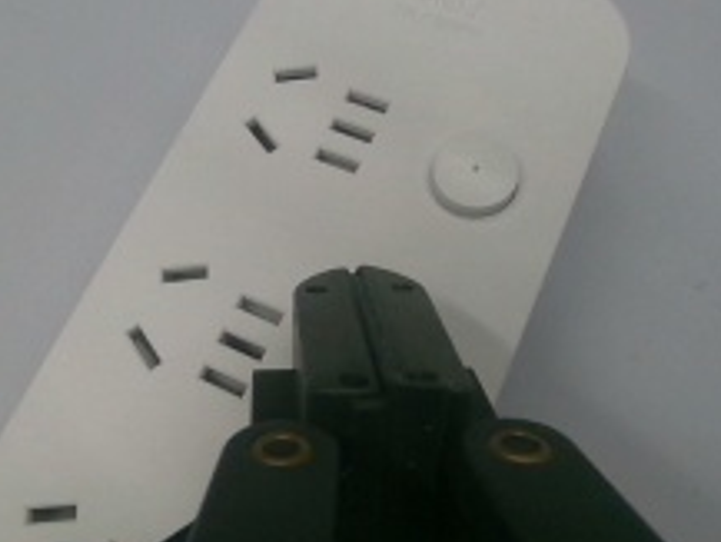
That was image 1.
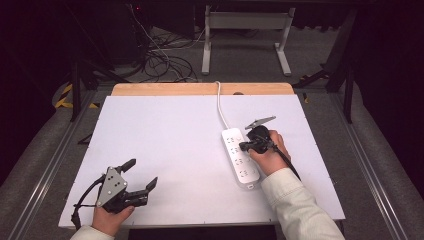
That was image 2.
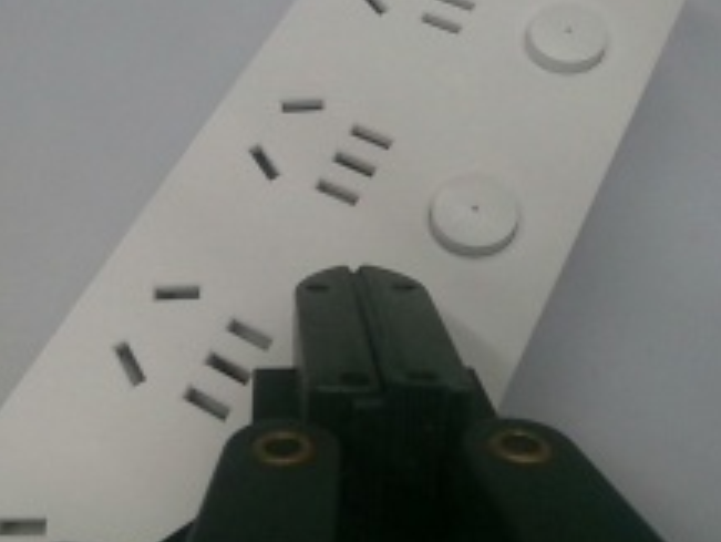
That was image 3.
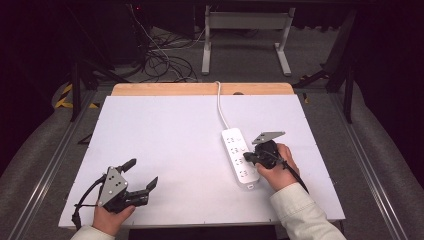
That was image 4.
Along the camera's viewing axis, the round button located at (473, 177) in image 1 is 12.2 centimetres out.
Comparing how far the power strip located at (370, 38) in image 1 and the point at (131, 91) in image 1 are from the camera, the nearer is the power strip located at (370, 38) in image 1.
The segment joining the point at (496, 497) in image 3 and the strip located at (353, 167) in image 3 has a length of 7.6 centimetres.
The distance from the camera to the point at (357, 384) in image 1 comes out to 7.4 centimetres.
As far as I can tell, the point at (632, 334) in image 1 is 14.7 centimetres from the camera.
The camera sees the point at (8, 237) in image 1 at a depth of 15.2 centimetres.
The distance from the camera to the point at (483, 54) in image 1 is 13.2 centimetres.
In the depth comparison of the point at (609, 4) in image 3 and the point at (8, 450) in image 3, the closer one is the point at (8, 450) in image 3.
